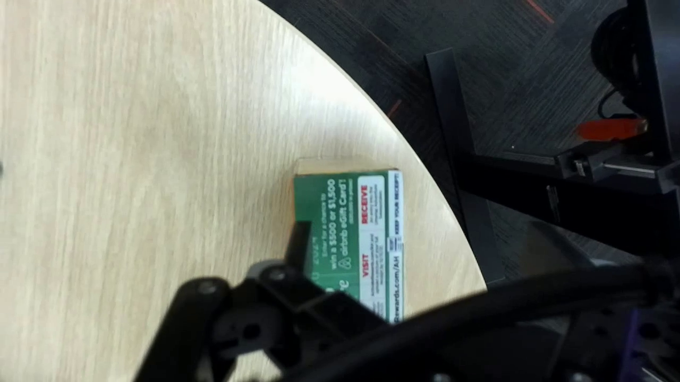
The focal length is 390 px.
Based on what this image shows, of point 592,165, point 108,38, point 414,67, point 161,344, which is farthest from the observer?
point 414,67

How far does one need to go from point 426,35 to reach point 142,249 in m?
0.917

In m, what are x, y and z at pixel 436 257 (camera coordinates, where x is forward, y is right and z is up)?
(0.308, 0.074, -0.052)

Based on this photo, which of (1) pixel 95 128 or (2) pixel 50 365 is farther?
(2) pixel 50 365

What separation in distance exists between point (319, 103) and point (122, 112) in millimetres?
138

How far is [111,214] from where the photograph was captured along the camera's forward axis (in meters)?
0.283

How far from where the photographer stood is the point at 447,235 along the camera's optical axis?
0.306 m

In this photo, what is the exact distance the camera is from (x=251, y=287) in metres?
0.115

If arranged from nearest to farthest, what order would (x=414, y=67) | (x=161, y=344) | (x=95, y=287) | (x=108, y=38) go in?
(x=161, y=344) → (x=108, y=38) → (x=95, y=287) → (x=414, y=67)

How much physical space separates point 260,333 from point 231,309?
13 millimetres

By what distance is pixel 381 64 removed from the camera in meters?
1.004

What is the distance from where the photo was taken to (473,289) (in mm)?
313

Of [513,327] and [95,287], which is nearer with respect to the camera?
[513,327]

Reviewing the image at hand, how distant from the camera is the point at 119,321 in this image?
29.5 cm

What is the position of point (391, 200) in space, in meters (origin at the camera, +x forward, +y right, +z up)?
(0.188, 0.023, -0.004)

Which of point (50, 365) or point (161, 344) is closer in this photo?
point (161, 344)

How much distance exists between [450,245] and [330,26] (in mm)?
824

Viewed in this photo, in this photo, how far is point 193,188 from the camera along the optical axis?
28.6cm

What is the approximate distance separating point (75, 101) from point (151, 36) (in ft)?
0.226

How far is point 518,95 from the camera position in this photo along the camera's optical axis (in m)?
1.063

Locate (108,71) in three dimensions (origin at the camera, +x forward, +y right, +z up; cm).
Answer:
(26.9, -16.2, 8.3)

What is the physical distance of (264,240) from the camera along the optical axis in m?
0.296

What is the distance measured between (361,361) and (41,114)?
0.297 metres
